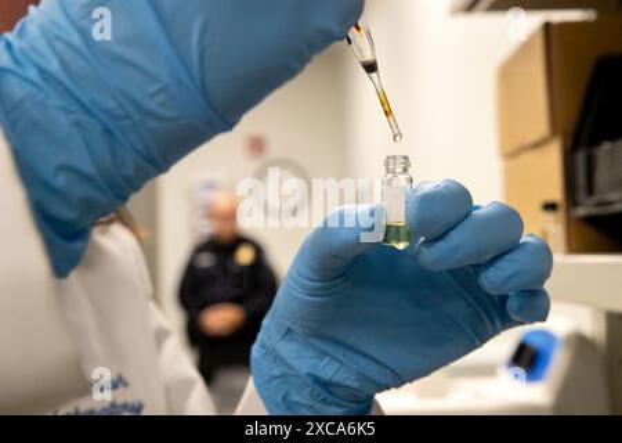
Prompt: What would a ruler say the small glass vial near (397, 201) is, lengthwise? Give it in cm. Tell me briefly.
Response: Around 3.1 cm, longest side.

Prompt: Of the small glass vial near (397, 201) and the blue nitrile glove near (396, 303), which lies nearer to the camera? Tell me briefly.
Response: The small glass vial is nearer the lens.

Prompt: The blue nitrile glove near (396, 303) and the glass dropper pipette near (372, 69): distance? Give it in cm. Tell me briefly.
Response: Approximately 9.6 cm.

